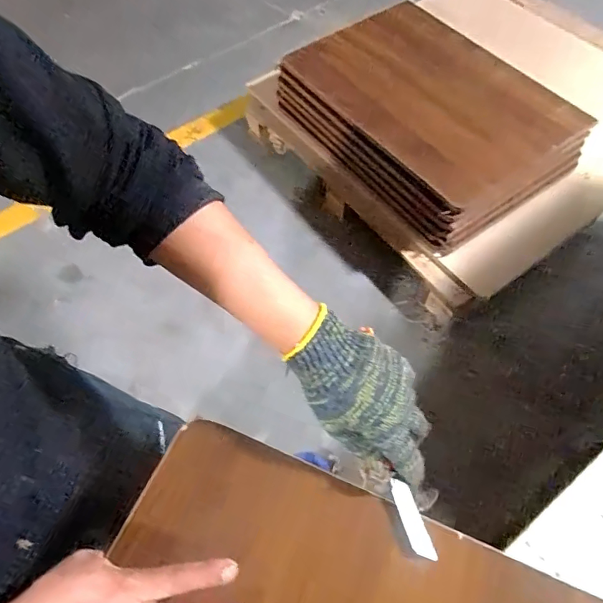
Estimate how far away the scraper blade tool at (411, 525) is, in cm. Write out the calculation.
Edge pixels: (394, 478), (428, 560)
True size parallel to the image plane ≈ 7.2 cm
Apparent size = √((428 − 394)² + (560 − 478)²) = 89 px
Focal length ≈ 480 px
Depth = focal length × true size / apparent size = 480 × 7.2 / 89 = 38.8 cm
